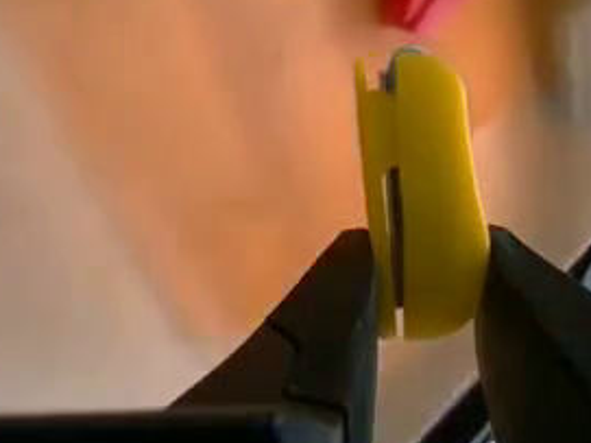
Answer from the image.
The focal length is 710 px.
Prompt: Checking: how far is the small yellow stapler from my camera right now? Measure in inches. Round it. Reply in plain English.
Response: Roughly 4 inches from the viewpoint.

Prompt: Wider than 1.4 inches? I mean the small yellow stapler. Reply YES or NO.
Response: NO

